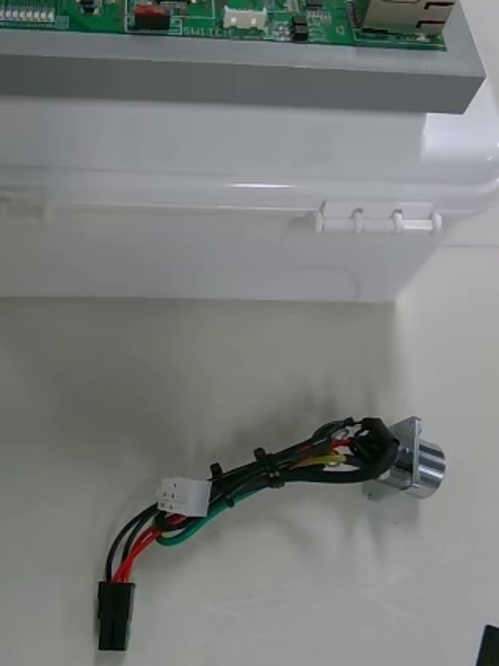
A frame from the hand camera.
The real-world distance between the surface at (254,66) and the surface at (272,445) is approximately seventeen centimetres.
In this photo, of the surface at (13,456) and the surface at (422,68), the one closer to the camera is the surface at (422,68).
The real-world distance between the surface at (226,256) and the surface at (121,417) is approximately nine centimetres.
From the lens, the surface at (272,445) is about twenty-nine centimetres away.
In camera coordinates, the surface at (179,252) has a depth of twenty-seven centimetres.
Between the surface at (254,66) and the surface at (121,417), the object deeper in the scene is the surface at (121,417).
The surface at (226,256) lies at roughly twenty-eight centimetres from the camera.
